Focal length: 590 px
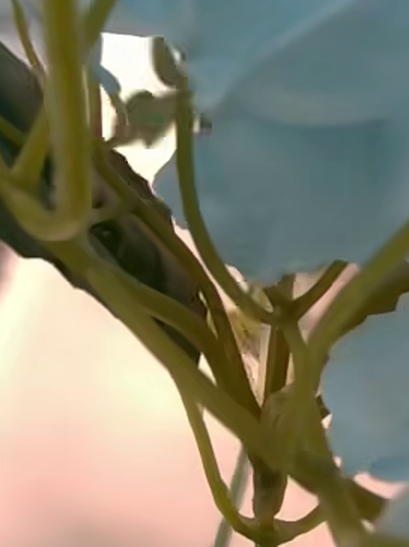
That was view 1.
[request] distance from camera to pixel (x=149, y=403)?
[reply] 457 millimeters.
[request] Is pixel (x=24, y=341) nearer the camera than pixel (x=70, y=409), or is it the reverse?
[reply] Pixel (x=70, y=409).
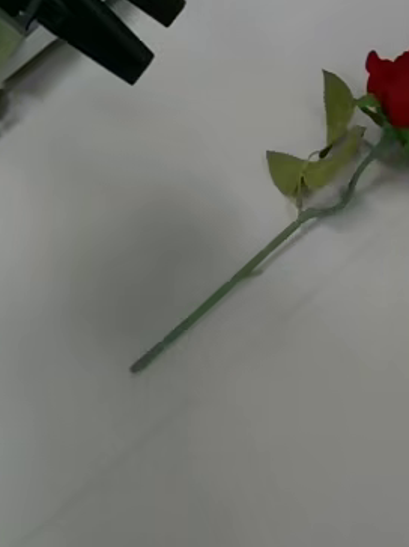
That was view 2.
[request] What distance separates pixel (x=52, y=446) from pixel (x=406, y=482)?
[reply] 253 millimeters.
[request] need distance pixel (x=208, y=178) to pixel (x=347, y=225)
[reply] 137 millimeters.
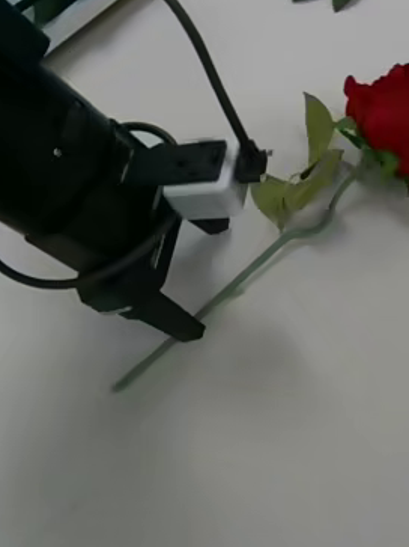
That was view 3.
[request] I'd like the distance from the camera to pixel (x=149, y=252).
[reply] 353 millimeters.
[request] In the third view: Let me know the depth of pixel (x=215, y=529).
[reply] 349 millimeters.
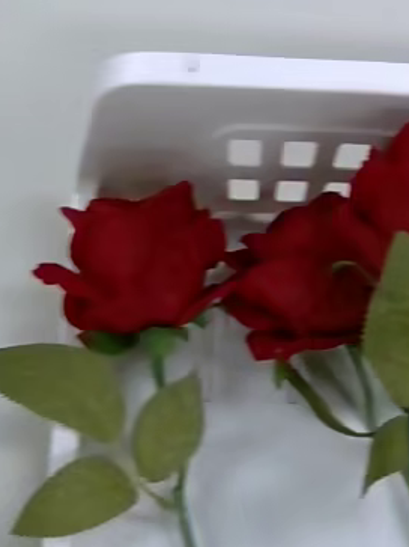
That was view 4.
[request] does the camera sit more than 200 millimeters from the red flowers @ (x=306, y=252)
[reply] Yes.
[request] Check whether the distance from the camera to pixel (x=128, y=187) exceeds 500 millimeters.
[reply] No.
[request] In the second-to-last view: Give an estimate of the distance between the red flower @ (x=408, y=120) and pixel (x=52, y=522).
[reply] 355 millimeters.
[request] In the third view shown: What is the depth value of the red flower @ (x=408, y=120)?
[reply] 371 millimeters.
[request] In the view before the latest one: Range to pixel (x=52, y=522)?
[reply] 402 millimeters.
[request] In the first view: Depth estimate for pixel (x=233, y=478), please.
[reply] 381 millimeters.
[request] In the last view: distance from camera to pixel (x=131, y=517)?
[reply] 301 millimeters.
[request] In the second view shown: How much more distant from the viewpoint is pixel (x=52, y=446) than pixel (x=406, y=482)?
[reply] 124 millimeters.
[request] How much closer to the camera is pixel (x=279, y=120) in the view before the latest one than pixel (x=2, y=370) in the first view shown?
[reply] 108 millimeters.
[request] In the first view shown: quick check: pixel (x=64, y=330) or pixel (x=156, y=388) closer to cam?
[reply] Pixel (x=156, y=388).
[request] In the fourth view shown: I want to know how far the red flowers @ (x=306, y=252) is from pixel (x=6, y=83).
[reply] 222 millimeters.
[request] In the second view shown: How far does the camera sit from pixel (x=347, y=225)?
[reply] 407 millimeters.
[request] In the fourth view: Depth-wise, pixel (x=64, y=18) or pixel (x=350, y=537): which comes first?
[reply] Pixel (x=350, y=537).
